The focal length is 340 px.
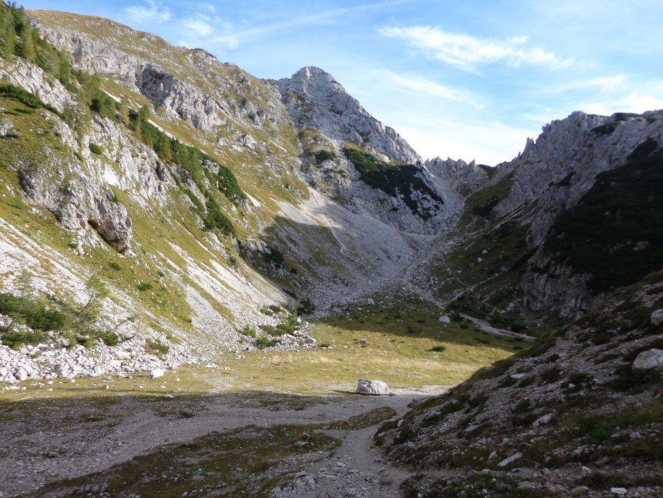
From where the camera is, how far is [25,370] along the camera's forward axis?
2423 cm

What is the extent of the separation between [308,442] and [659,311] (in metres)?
17.8

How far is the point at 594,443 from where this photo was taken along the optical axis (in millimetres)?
9266

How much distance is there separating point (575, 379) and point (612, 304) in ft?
27.0

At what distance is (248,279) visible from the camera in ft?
222

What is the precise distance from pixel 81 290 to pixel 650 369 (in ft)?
132

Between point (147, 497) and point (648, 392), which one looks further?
point (147, 497)

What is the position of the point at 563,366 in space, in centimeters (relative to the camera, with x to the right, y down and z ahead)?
(1029, 518, 1526)

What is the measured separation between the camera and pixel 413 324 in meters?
70.9

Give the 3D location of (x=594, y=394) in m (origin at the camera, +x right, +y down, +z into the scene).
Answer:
(9.00, 4.96, 11.77)

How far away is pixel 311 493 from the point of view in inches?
468

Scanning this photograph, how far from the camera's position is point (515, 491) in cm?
851

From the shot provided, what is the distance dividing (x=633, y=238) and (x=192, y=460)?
8867 cm

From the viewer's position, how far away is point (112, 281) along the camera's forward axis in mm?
38125

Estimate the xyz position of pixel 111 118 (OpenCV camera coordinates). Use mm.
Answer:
(-38960, -23058, 61031)

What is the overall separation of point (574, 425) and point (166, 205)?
68.3 m

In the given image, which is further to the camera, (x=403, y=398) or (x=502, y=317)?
(x=502, y=317)

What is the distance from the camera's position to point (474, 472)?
34.5ft

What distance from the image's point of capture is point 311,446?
737 inches

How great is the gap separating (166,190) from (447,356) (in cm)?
5921

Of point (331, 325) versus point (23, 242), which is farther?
point (331, 325)

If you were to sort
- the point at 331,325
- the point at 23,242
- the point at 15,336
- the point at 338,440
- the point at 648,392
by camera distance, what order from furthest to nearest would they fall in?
the point at 331,325 > the point at 23,242 > the point at 15,336 > the point at 338,440 > the point at 648,392

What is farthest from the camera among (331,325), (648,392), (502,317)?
(502,317)
